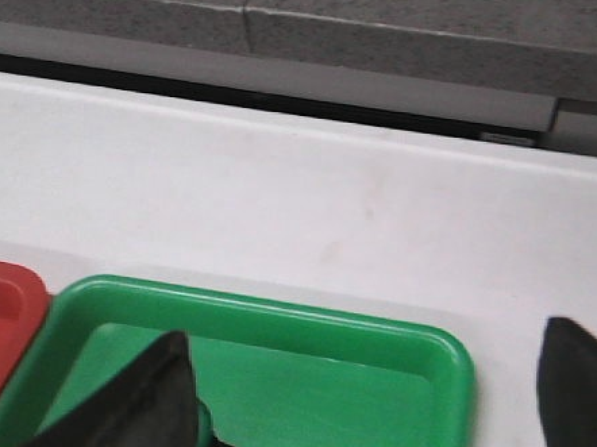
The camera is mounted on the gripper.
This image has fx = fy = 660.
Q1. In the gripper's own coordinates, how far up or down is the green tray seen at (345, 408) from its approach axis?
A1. You need 17.4 cm down.

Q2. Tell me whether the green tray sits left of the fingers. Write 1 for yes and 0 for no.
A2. 1

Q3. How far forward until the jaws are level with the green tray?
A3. Approx. 21.1 cm.

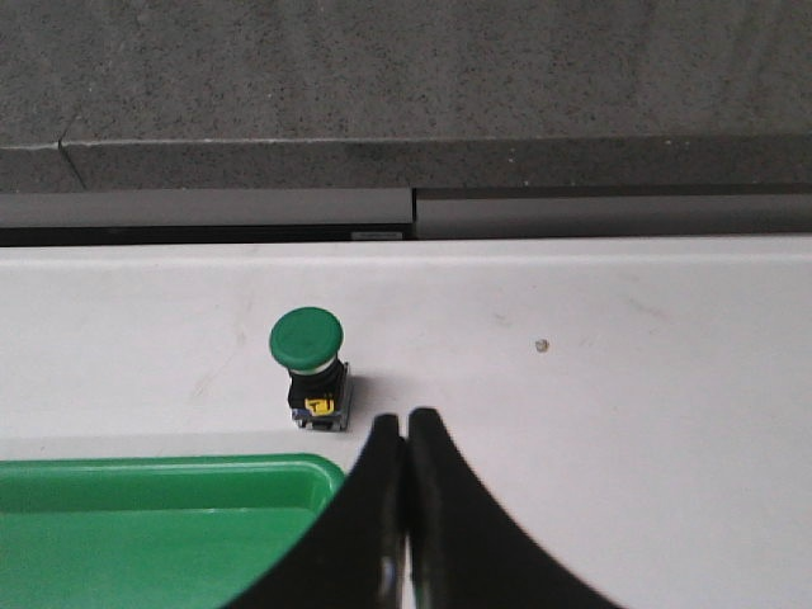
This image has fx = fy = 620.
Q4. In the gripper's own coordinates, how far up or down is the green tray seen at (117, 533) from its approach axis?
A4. You need 17.0 cm down.

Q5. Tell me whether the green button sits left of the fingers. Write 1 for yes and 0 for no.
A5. 1

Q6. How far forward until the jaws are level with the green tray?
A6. Approx. 17.2 cm.

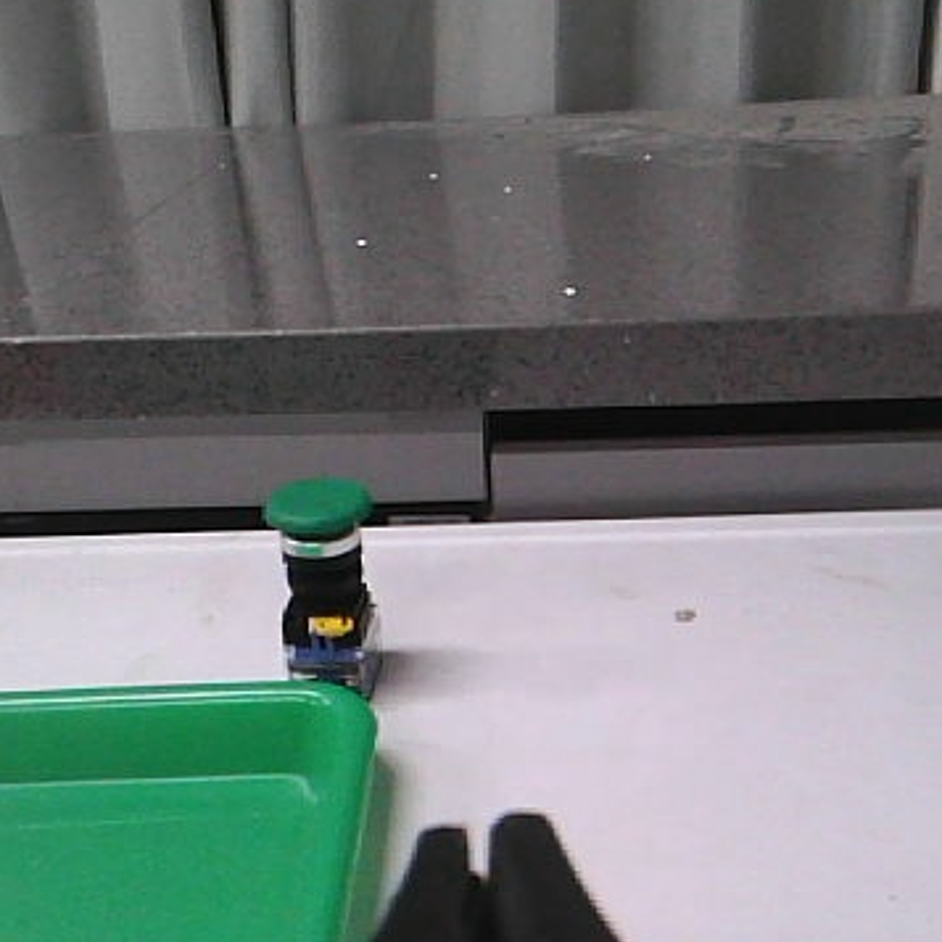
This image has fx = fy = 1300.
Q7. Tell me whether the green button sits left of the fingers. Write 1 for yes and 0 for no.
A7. 1

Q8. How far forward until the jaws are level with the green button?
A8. Approx. 33.6 cm.

